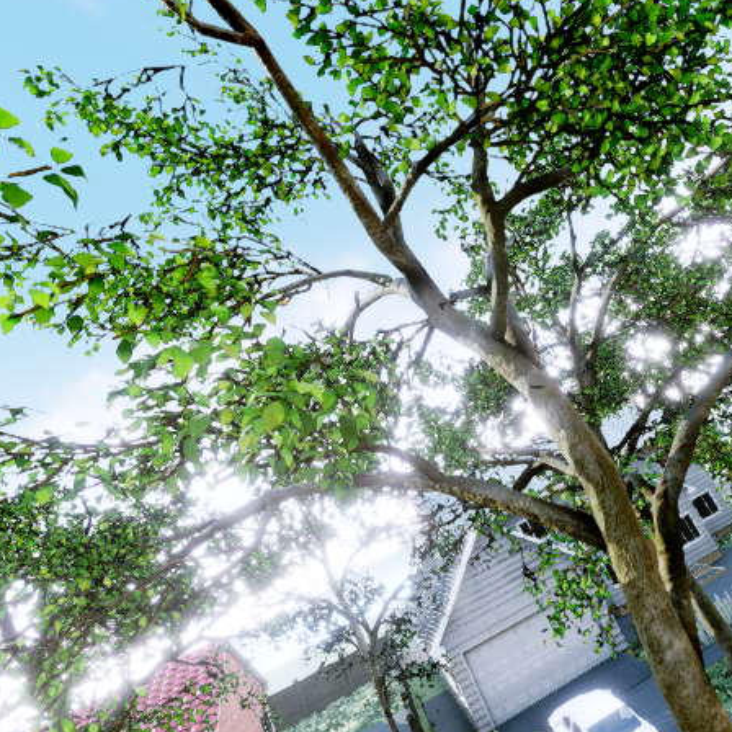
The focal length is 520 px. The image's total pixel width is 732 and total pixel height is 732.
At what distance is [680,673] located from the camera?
437cm

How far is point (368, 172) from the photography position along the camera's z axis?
749 cm

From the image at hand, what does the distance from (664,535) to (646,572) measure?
0.65 meters

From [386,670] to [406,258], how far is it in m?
14.7

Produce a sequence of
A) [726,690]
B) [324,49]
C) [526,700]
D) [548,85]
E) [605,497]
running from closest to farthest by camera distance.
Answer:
[324,49] < [548,85] < [605,497] < [726,690] < [526,700]

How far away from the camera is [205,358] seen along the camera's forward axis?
2.18 metres

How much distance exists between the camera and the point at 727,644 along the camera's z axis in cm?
1338

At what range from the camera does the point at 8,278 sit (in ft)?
26.0

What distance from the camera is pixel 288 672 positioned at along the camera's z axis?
71.1m

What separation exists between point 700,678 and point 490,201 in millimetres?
5015

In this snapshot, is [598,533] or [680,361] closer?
[598,533]

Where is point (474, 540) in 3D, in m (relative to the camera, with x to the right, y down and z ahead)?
(4.08, 6.37, 18.72)

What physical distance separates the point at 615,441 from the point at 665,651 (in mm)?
27177

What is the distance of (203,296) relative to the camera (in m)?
7.82

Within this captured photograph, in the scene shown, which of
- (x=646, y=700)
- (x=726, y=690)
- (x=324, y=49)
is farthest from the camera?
(x=646, y=700)

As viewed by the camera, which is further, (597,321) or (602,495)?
(597,321)

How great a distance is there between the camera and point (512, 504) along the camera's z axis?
5727 millimetres

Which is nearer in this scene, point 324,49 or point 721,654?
point 324,49

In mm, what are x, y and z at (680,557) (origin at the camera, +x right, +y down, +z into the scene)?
(3252, 1976, 5003)

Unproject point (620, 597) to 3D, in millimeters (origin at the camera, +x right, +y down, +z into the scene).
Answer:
(11737, 10603, 22626)

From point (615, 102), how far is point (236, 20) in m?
4.04

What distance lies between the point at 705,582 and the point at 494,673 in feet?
35.7

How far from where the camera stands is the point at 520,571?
18580 mm
